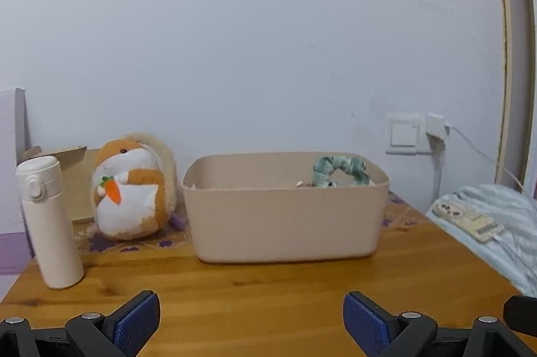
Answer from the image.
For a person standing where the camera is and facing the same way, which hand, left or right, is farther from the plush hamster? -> right
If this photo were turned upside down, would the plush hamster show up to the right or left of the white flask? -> left
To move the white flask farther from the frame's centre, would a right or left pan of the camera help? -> right
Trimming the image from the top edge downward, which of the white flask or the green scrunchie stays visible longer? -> the white flask
